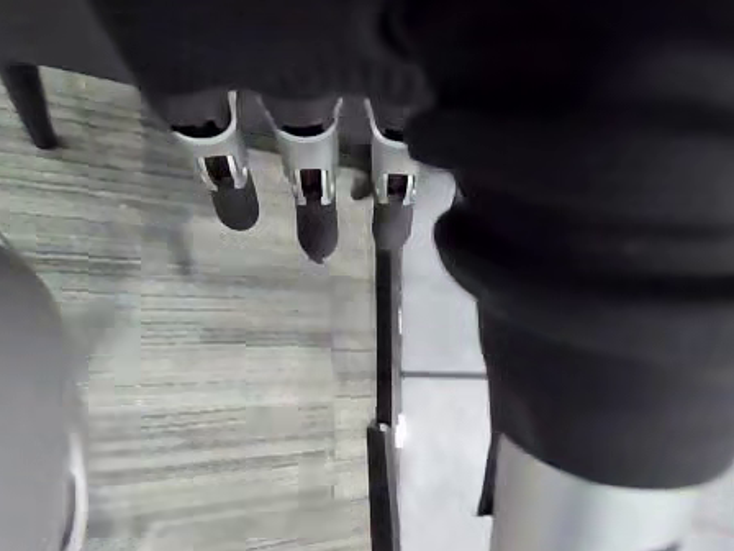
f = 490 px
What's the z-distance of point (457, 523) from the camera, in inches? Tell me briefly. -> Measured from the camera, point (457, 523) is 22.6 inches away.
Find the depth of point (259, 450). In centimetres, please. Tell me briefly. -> The camera is separated from point (259, 450) by 62.9 centimetres.
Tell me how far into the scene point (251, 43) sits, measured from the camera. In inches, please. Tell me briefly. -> The range from the camera to point (251, 43) is 2.5 inches.
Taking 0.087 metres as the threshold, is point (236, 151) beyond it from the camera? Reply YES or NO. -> YES
